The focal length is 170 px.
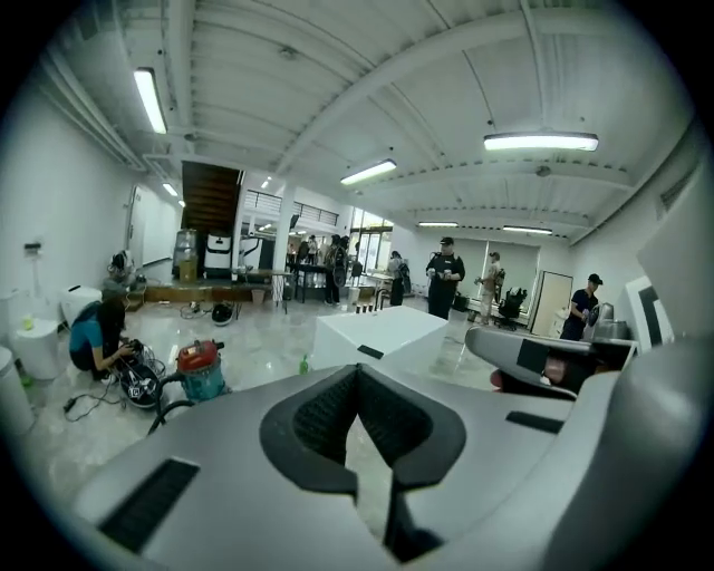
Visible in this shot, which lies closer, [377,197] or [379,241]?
[377,197]

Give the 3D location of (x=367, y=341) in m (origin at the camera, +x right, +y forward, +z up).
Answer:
(0.094, 1.190, -0.447)

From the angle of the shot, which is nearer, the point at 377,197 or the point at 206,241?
the point at 206,241

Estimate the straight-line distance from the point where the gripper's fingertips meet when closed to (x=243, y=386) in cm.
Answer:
161.8

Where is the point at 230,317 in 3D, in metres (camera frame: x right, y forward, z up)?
(-1.802, 2.096, -0.528)

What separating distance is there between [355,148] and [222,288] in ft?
11.182

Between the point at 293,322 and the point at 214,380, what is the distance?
5.603ft

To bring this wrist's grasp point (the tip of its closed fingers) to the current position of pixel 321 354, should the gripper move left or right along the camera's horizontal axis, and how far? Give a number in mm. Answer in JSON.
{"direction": "left", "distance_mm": 312}

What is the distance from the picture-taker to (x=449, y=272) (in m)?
2.201

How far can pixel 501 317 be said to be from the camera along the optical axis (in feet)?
12.270

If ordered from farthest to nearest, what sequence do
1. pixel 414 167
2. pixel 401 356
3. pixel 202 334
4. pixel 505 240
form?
1. pixel 505 240
2. pixel 414 167
3. pixel 202 334
4. pixel 401 356

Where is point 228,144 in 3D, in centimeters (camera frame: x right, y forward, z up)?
(-213.5, 196.0, 231.3)

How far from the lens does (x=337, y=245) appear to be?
3643 millimetres

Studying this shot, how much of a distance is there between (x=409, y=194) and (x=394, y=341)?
3592 millimetres

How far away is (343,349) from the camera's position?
4.049 feet

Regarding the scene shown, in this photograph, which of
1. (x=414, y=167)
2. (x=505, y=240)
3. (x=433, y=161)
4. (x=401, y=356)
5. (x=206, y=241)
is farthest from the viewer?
(x=505, y=240)

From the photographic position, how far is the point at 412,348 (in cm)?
131.6

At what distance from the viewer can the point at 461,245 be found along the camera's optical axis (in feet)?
16.501

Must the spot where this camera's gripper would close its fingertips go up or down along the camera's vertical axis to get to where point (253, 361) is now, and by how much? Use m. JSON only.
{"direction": "down", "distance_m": 0.775}

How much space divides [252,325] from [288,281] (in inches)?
71.16

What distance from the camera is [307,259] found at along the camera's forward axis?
424.3 cm

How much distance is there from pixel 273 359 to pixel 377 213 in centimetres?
438.8

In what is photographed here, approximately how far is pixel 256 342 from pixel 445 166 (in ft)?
12.396

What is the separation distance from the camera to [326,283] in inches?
151.20

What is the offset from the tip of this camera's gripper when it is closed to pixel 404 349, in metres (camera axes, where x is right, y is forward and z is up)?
(0.376, 1.110, -0.478)

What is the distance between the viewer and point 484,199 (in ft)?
9.432
